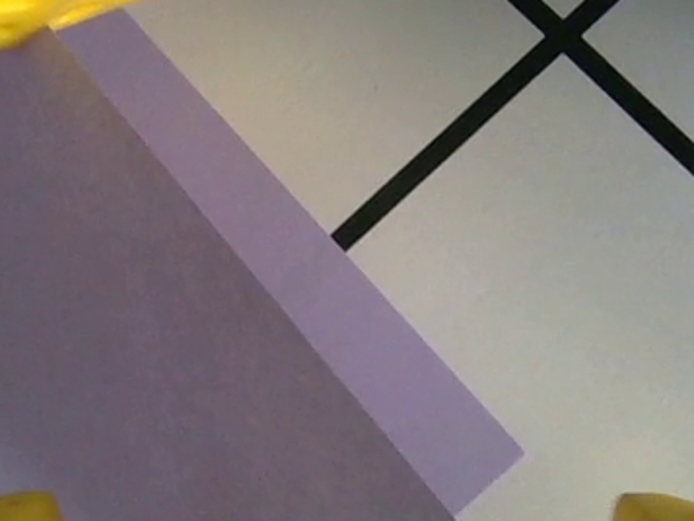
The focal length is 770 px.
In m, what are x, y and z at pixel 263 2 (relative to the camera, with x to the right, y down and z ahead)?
(-0.015, -0.045, 0.134)

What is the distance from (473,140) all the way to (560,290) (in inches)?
1.10

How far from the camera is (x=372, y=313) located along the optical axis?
0.126m

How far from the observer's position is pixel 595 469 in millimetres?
119

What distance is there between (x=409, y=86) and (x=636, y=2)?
0.039 meters

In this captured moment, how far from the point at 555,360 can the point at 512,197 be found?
2.7 centimetres

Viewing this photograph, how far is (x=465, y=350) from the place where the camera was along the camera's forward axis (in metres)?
0.123

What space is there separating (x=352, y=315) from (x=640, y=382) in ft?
0.150

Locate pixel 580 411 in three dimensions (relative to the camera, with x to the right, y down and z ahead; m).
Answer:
(0.036, 0.023, 0.120)

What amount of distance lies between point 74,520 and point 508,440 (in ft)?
0.225

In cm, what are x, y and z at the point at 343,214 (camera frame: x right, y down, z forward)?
(-0.1, -0.8, 12.8)

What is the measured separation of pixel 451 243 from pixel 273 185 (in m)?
0.031

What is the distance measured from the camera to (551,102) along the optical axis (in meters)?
0.126

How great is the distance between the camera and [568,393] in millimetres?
121

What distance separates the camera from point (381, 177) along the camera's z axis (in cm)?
12.8

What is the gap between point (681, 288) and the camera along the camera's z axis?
0.395ft

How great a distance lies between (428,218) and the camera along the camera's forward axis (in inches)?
4.98

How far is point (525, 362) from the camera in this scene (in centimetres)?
12.2
